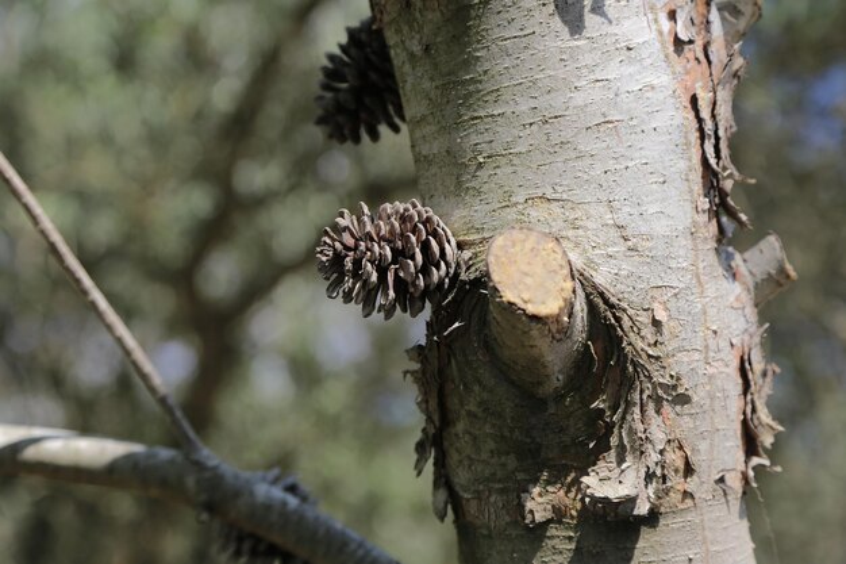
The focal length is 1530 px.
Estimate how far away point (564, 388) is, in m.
0.625
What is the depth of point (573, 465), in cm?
62.8
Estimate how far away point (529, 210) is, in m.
0.639
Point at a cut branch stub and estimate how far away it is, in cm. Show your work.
Position in the image: (534, 310)
Endpoints: (522, 229), (548, 395)
Span in the image = sqrt((548 - 522)^2 + (395 - 229)^2) = 168 px
Physical span: about 6.6 cm
Depth = focal length * physical span / span in the image = 1530 * 6.6 / 168 = 60.1 cm
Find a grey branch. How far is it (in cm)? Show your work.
Position in the image: (768, 268)
Endpoints: (768, 236), (769, 299)
Span in the image = sqrt((769 - 768)^2 + (299 - 236)^2) = 63 px
Physical span: about 2.9 cm
Depth = focal length * physical span / span in the image = 1530 * 2.9 / 63 = 70.4 cm
